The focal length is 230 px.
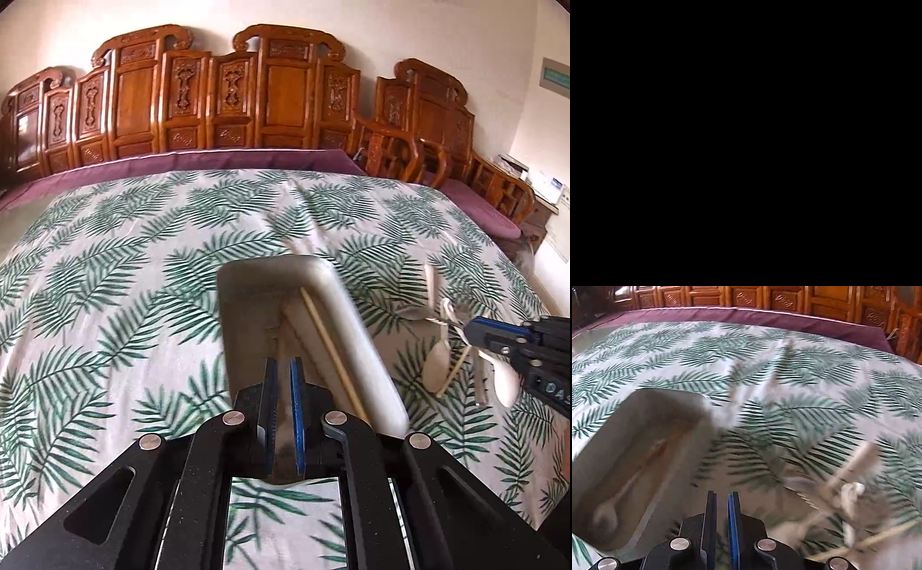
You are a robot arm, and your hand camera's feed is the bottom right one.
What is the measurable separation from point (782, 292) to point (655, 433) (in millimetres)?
1100

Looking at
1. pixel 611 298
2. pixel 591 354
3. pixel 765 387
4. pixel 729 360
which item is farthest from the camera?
pixel 611 298

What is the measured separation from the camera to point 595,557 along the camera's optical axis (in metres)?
0.173

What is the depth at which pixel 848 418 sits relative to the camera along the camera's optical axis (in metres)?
0.327

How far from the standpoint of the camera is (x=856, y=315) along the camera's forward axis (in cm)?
98.6

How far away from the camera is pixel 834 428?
0.311 m

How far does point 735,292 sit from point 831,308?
1.725ft

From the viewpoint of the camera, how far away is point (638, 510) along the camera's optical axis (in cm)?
21.8

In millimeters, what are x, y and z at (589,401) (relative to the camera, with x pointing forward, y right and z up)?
(370, -301, 56)

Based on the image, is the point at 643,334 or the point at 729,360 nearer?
the point at 729,360

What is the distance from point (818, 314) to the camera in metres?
1.060

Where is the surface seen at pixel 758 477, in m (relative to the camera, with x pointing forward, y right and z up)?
(0.254, 0.013, -0.055)

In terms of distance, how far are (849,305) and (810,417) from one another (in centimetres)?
98.8

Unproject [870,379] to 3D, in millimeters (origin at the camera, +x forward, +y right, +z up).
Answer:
(411, 249, 99)

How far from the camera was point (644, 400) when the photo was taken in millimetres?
297

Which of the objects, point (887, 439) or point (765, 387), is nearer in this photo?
point (887, 439)

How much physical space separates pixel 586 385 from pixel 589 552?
0.386 meters

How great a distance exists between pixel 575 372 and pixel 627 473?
0.433 metres

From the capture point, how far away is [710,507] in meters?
0.102

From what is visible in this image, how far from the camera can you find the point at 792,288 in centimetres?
103.2

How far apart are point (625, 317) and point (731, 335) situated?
44.68 inches

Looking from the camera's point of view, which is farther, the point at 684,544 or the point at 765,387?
the point at 765,387

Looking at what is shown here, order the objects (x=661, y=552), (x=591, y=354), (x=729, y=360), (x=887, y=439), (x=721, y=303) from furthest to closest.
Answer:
(x=721, y=303) > (x=591, y=354) > (x=729, y=360) > (x=887, y=439) > (x=661, y=552)
